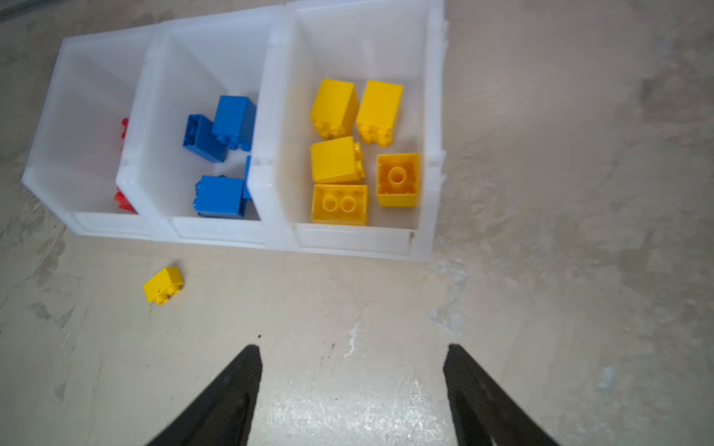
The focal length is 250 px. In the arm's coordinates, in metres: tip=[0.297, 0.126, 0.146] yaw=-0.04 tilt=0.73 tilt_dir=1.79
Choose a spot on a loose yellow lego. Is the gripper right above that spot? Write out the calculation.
Loose yellow lego: pixel (163, 285)
Spot straight below the gripper: (383, 316)
Error right in the picture ≈ -0.217 m
Error up in the picture ≈ 0.026 m
Picture right, in the arm's axes = (cos(yaw), sin(yaw)) = (cos(-0.04), sin(-0.04)) = (0.999, -0.040)
Picture up, in the arm's axes = (-sin(yaw), cos(yaw)) = (0.040, 0.999)
Move = error right × picture right + error up × picture up = -0.217 × (0.999, -0.040) + 0.026 × (0.040, 0.999) = (-0.216, 0.035) m
Goal = tip + move = (0.297, 0.126) + (-0.216, 0.035) = (0.081, 0.161) m
Distance to move = √((-0.216)² + 0.035²) = 0.219 m
Lined up (within 0.02 m)? 0.219 ≥ 0.02, so no
